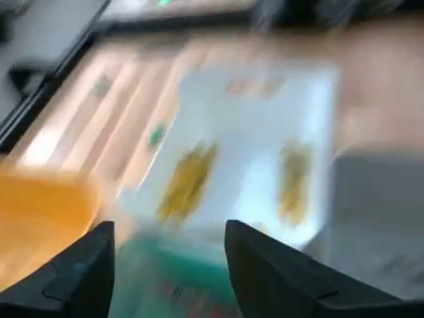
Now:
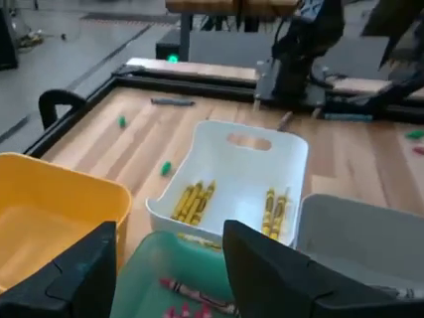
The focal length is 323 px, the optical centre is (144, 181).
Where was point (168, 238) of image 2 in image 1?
[154, 240]
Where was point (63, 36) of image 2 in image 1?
out of view
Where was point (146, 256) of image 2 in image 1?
[128, 268]
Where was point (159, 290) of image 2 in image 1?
[155, 302]
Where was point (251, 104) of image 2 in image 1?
[256, 33]
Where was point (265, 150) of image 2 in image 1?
[274, 95]
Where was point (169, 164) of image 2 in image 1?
[160, 127]
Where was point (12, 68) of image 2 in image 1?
[7, 40]
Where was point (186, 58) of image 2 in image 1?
out of view
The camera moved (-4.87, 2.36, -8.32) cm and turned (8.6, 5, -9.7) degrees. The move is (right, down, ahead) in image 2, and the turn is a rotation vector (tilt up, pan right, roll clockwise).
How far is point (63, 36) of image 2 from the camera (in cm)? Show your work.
Same point in image 1: out of view, so can't triangulate
Estimated depth ≈ 405.8 cm
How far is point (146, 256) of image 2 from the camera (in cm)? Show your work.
Same point in image 1: (128, 268)
Lens distortion: small
Corrected for the turn = (128, 268) rotated by (-8.6, -5, 9.7) degrees = (78, 317)
Disparity in x = 78 - 146 = -68 px
Pixels from centre = 78 - 144 = -66 px
Depth = (focal length * move right - pixels from centre * move ahead) / disparity = (323 * (-4.87) - (-66) * (-8.32)) / (-68) = (-1573.01 - 549.12) / (-68) = -2122.13 / (-68) = 31.2 cm
